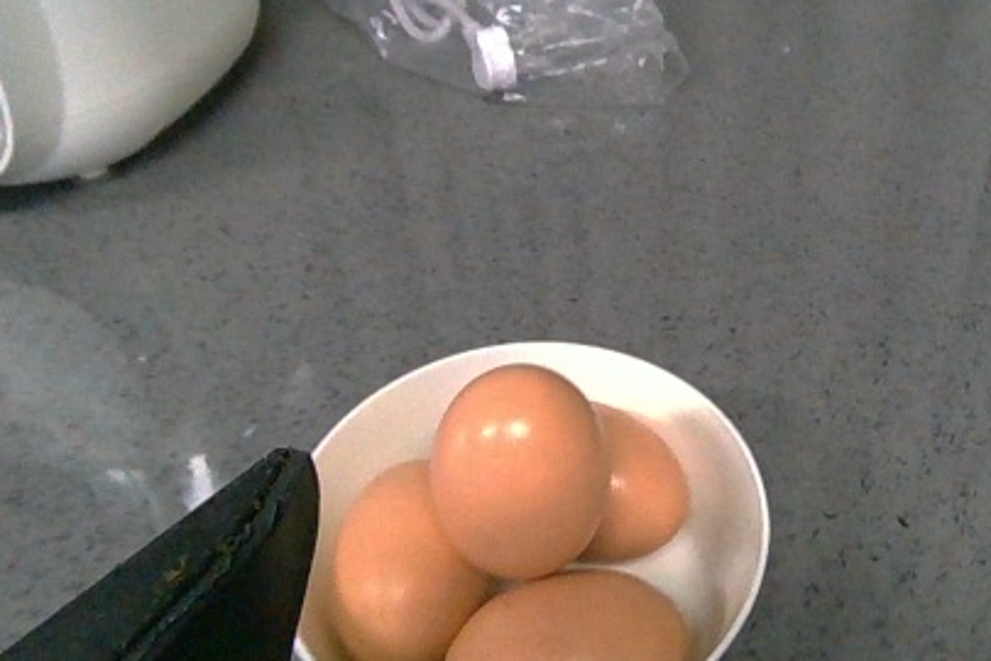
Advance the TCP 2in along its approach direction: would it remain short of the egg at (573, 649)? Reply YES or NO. YES
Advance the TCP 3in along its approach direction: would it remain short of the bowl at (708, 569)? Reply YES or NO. YES
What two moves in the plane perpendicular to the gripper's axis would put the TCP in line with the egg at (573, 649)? The alignment correction needed for the egg at (573, 649) in gripper coordinates is 0.017m to the left and 0.110m down.
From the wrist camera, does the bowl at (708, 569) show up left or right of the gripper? For the bowl at (708, 569), it's right.
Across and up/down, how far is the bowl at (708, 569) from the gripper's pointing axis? The gripper should go 0.016m to the right and 0.128m down.
